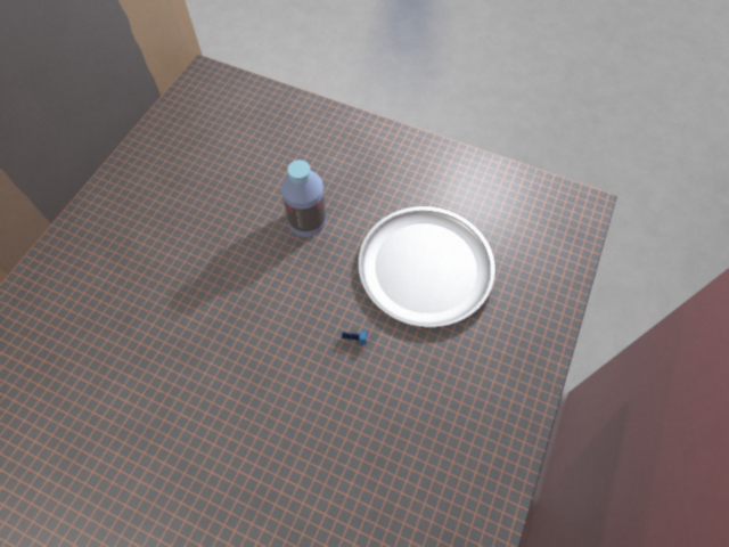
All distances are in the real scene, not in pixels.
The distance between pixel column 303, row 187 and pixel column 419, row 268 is 8.2 inches.
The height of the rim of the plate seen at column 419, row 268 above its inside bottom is 0.5 inches.
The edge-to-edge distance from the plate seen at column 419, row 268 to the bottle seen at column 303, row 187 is 2.7 inches.
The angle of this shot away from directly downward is 28 deg.
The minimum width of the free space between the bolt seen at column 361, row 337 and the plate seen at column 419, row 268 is 1.4 inches.
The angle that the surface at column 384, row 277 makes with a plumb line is 90 deg.
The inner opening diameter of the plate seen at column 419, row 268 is 7.6 inches.
